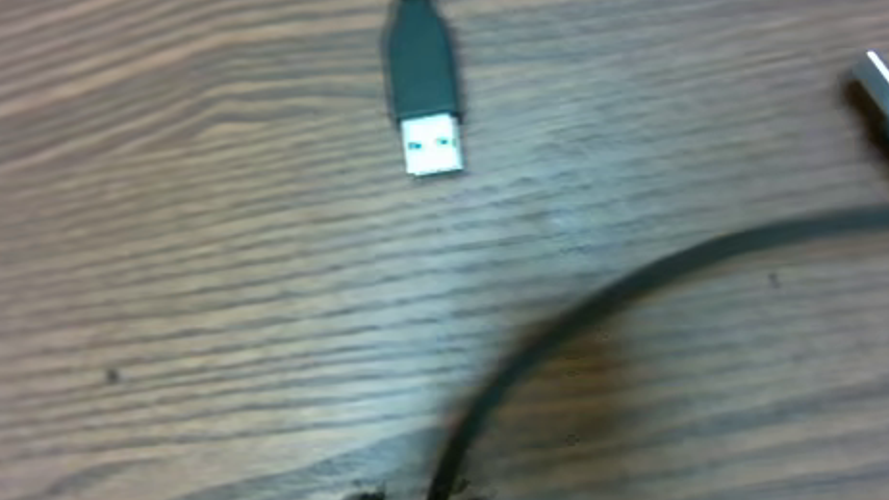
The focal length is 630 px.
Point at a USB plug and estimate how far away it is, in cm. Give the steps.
Position in the image: (428, 74)
Edge pixels: (383, 69), (454, 61)
Apparent size = sqrt((454 - 383)^2 + (69 - 61)^2) = 71 px
Real size: about 1.7 cm
Distance = focal length * real size / apparent size = 630 * 1.7 / 71 = 15.1 cm
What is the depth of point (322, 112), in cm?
15.3
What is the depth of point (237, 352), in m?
0.155
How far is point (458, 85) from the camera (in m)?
0.147
